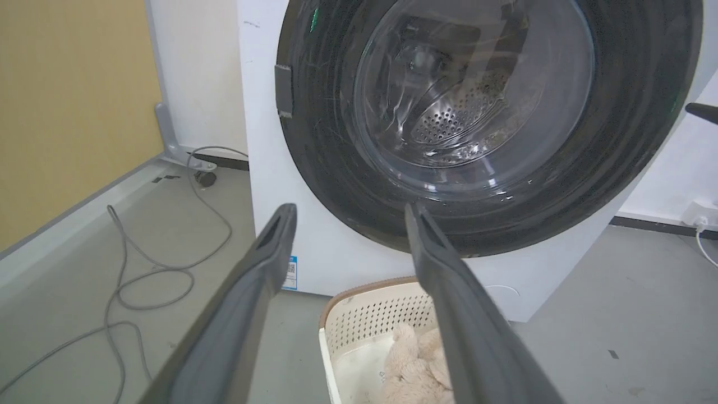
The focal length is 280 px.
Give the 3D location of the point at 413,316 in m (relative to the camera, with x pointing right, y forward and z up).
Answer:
(0.118, 0.569, -0.248)

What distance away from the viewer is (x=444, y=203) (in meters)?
0.45

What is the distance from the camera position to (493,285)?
1.793ft

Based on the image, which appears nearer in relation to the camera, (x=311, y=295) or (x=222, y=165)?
(x=311, y=295)

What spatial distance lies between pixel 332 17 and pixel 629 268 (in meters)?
1.14

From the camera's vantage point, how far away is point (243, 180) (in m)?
1.00

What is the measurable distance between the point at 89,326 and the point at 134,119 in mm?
588

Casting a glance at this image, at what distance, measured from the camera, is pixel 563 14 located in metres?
0.31

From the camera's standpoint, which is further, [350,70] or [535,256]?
[535,256]

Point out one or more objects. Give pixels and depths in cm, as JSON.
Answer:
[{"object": "perforated steel drum", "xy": [448, 120], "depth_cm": 42.0}, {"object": "yellow wall", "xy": [73, 112], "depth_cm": 62.8}, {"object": "washing machine door", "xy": [477, 95], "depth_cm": 39.4}]

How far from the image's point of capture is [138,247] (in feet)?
2.29

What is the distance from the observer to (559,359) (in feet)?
1.90

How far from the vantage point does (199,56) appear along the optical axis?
0.85 meters

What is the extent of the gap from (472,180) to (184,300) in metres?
0.64

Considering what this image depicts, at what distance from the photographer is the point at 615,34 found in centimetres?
28.9

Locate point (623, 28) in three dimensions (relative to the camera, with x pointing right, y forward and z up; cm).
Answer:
(29.3, 28.1, 18.5)

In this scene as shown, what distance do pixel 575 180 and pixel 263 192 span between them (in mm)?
475

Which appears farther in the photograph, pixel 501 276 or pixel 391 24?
pixel 501 276
